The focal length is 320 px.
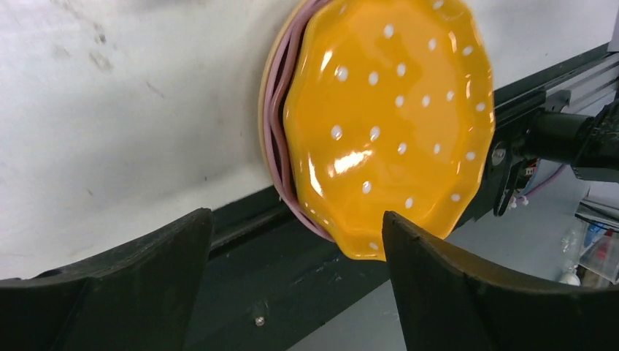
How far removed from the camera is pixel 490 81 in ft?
0.85

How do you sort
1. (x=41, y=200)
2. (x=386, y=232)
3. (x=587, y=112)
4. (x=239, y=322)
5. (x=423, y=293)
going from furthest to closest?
(x=587, y=112), (x=239, y=322), (x=41, y=200), (x=386, y=232), (x=423, y=293)

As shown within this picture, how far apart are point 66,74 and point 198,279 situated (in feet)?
0.42

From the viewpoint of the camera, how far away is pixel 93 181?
180 mm

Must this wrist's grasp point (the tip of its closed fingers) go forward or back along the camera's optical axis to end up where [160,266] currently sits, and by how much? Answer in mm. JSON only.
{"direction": "back", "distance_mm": 54}

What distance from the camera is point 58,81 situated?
0.16 meters

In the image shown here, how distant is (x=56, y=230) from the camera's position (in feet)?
0.58

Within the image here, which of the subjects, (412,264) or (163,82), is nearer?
(412,264)

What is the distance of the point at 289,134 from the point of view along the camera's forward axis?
177mm

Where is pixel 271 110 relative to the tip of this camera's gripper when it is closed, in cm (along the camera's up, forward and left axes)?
(5.6, 3.1, 1.5)

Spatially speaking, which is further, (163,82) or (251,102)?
(251,102)

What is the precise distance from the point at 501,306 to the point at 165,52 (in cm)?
19.6

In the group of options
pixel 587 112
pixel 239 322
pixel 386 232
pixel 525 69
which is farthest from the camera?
pixel 587 112

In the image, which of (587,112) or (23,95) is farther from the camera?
(587,112)

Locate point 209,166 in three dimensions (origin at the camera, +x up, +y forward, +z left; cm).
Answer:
(0.9, 21.4, 6.6)

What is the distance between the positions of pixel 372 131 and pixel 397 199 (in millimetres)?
58

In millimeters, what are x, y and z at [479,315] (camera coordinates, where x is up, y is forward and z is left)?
(-27, 62, -34)

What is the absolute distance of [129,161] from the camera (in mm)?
187

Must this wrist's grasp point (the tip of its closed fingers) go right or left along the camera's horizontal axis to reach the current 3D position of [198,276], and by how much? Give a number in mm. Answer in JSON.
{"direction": "left", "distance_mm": 40}

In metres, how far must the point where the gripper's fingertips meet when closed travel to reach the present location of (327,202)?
0.05

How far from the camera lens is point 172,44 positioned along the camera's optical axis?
181 mm

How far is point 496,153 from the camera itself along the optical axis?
39.2 centimetres

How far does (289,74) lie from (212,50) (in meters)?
0.06

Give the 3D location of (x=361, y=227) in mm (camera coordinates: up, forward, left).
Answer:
(-33, 218, -37)

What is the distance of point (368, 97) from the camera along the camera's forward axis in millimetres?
205

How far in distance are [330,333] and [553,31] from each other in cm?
45.4

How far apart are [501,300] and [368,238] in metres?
0.17
